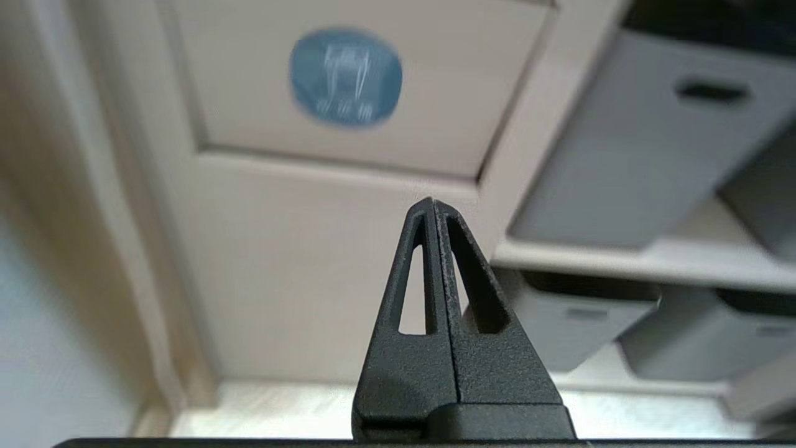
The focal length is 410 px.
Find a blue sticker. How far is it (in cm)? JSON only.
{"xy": [346, 76], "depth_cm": 36.7}
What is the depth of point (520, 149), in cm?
42.4
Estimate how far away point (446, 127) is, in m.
0.415
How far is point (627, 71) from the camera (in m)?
0.387
